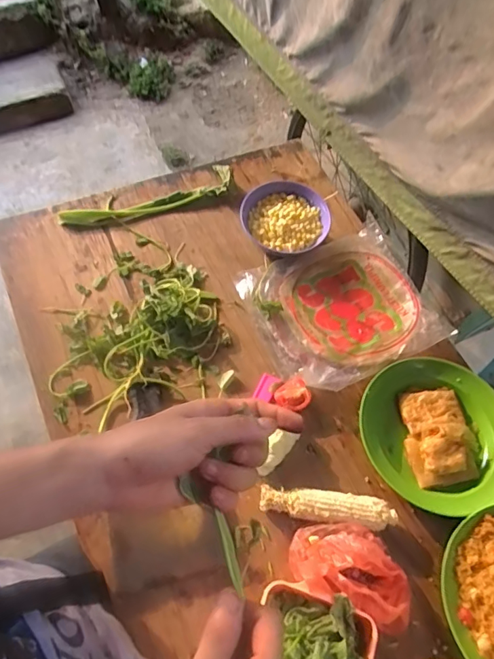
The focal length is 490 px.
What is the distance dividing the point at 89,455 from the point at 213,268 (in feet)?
1.758

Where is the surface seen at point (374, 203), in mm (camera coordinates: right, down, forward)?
(409, -404, 1562)

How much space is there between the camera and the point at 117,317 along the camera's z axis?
740mm

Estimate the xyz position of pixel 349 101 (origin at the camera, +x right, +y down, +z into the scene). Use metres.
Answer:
(0.264, -0.585, 1.250)

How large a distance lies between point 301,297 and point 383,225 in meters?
0.873

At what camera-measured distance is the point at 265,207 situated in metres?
0.858

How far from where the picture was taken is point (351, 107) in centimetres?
125.5

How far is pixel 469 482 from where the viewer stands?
0.670 metres

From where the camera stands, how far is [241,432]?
333 millimetres

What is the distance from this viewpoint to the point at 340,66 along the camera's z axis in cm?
127.3

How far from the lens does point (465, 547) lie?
1.976ft

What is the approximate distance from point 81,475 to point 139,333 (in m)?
0.415

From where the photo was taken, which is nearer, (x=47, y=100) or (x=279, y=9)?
(x=279, y=9)

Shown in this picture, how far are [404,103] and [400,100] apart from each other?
14 mm

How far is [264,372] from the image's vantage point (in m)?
0.722

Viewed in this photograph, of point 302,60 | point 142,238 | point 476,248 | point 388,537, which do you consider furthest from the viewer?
point 302,60

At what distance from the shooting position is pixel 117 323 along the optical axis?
73.4 centimetres

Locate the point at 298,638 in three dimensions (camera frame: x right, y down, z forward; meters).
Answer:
(0.053, 0.317, 0.499)

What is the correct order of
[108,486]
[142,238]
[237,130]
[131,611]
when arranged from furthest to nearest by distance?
[237,130], [142,238], [131,611], [108,486]

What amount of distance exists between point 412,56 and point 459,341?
80.9 cm

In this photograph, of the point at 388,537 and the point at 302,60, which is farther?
the point at 302,60

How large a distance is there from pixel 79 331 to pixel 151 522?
0.299m

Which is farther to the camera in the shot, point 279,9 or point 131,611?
point 279,9
